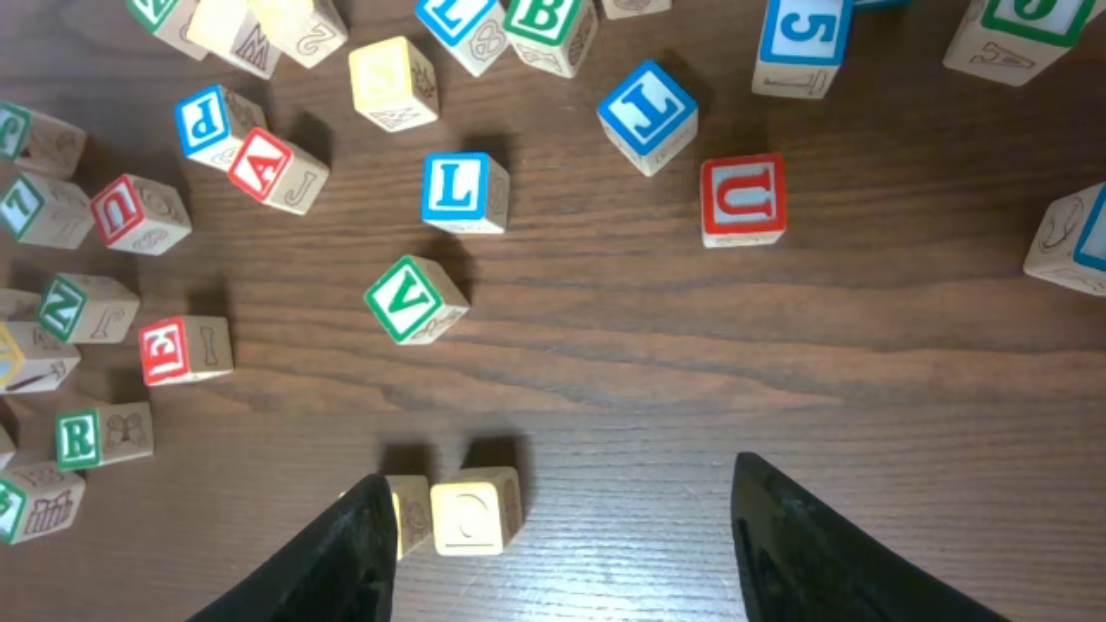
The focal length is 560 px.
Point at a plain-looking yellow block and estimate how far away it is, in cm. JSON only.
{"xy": [477, 500], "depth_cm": 23.3}
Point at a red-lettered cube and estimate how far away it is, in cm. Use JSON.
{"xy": [140, 215], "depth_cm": 28.9}
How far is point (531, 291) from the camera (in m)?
0.265
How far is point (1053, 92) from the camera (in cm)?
21.6
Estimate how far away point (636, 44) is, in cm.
25.9
